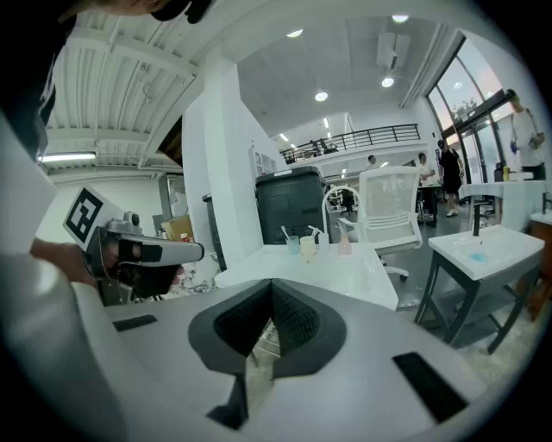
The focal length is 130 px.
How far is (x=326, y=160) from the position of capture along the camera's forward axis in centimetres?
510.6

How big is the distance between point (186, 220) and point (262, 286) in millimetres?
1865

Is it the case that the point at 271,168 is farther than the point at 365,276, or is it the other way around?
the point at 271,168

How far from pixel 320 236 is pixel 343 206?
4927 mm

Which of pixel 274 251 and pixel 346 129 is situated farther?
pixel 346 129

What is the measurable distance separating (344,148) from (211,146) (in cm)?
571.9

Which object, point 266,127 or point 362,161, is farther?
point 266,127

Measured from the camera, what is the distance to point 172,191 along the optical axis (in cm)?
195.1

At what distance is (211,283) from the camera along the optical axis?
34.67 inches

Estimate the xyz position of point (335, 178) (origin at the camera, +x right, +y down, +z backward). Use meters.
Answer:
(2.716, -1.751, -5.306)

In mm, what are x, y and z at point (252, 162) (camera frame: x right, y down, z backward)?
(-396, -985, -2203)

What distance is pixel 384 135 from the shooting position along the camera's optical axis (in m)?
3.686

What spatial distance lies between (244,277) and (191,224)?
4.671ft

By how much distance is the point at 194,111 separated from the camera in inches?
50.54

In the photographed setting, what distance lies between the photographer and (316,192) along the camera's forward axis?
93.1 cm

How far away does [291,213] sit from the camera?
0.969m

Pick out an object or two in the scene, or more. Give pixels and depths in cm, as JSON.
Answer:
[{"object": "bottle", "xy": [345, 243], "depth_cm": 62.4}, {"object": "white office chair", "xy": [392, 207], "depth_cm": 67.7}]

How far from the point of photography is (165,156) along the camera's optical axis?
2374 millimetres
